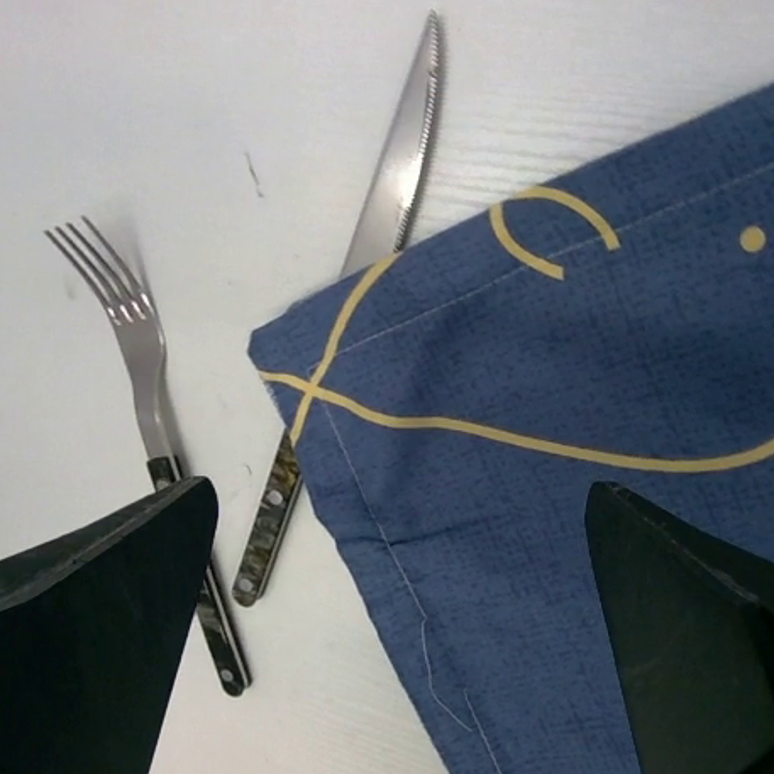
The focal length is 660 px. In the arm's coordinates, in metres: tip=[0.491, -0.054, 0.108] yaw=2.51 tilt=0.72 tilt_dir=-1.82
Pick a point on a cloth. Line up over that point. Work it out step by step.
Cloth: at (720, 320)
Going straight down, the gripper lands at: (481, 419)
Offset right in the picture ≈ 0.071 m
Offset up in the picture ≈ 0.035 m
Picture right, in the arm's axes = (cos(yaw), sin(yaw)) = (cos(2.51), sin(2.51)) = (-0.807, 0.590)
Picture up, in the arm's axes = (-sin(yaw), cos(yaw)) = (-0.590, -0.807)
Move = offset right × picture right + offset up × picture up = 0.071 × (-0.807, 0.590) + 0.035 × (-0.590, -0.807) = (-0.078, 0.014) m
Goal = tip + move = (0.491, -0.054) + (-0.078, 0.014) = (0.413, -0.040) m
Length of the move = √((-0.078)² + 0.014²) = 0.079 m
Already lined up (within 0.02 m)? 0.079 ≥ 0.02, so no
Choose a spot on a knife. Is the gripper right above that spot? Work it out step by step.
Knife: at (381, 232)
Going straight down, the gripper lands at: (481, 419)
Offset right in the picture ≈ -0.036 m
Offset up in the picture ≈ 0.060 m
Picture right, in the arm's axes = (cos(yaw), sin(yaw)) = (cos(2.51), sin(2.51)) = (-0.807, 0.590)
Picture up, in the arm's axes = (-sin(yaw), cos(yaw)) = (-0.590, -0.807)
Move = offset right × picture right + offset up × picture up = -0.036 × (-0.807, 0.590) + 0.060 × (-0.590, -0.807) = (-0.006, -0.070) m
Goal = tip + move = (0.491, -0.054) + (-0.006, -0.070) = (0.485, -0.124) m
Length of the move = √((-0.006)² + (-0.070)²) = 0.070 m
Lined up (within 0.02 m)? 0.070 ≥ 0.02, so no
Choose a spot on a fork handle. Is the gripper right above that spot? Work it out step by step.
Fork handle: at (212, 610)
Going straight down, the gripper lands at: (481, 419)
Offset right in the picture ≈ -0.121 m
Offset up in the picture ≈ -0.099 m
Picture right, in the arm's axes = (cos(yaw), sin(yaw)) = (cos(2.51), sin(2.51)) = (-0.807, 0.590)
Picture up, in the arm's axes = (-sin(yaw), cos(yaw)) = (-0.590, -0.807)
Move = offset right × picture right + offset up × picture up = -0.121 × (-0.807, 0.590) + (-0.099) × (-0.590, -0.807) = (0.156, 0.009) m
Goal = tip + move = (0.491, -0.054) + (0.156, 0.009) = (0.647, -0.045) m
Length of the move = √(0.156² + 0.009²) = 0.156 m
Lined up (within 0.02 m)? 0.156 ≥ 0.02, so no
